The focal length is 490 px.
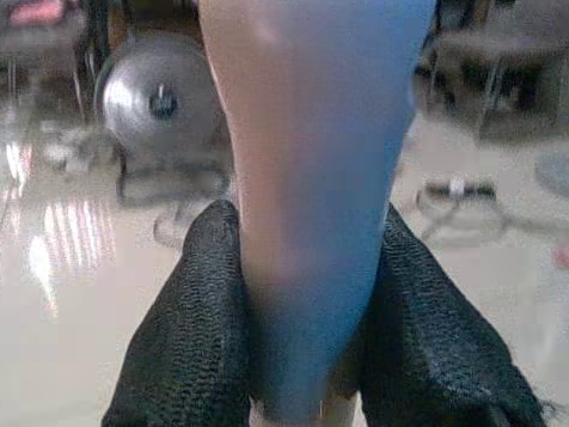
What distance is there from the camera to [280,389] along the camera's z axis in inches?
3.02

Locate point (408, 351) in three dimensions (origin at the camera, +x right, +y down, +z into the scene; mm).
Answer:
(15, 17, 63)

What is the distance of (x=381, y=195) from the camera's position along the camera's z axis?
62mm

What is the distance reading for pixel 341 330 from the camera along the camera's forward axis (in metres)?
0.071

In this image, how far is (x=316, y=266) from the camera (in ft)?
0.208

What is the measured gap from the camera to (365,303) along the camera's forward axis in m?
0.071

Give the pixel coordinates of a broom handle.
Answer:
(304, 130)

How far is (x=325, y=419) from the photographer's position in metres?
0.084

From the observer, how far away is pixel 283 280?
0.213 feet

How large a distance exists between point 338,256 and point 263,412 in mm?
35

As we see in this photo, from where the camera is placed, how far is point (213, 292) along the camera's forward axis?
6.4cm

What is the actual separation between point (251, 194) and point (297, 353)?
0.025 m

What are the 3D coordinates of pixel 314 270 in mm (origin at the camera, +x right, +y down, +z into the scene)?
(4, 7, 64)
